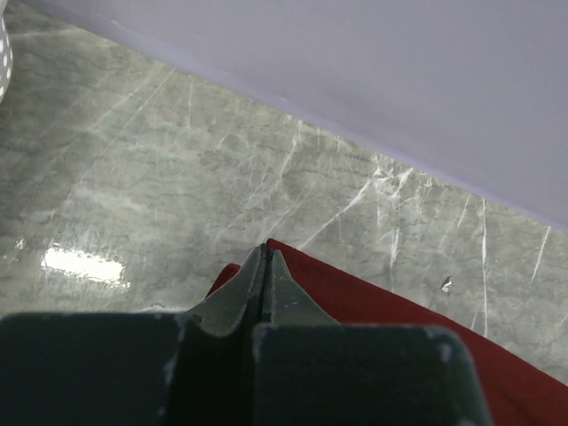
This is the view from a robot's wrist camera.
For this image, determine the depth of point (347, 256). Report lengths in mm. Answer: 263
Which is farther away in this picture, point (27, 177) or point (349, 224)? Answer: point (349, 224)
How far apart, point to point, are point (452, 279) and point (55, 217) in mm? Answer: 298
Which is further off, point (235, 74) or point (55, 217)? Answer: point (235, 74)
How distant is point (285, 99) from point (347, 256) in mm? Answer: 128
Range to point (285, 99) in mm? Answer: 262
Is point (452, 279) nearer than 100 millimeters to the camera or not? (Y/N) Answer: N
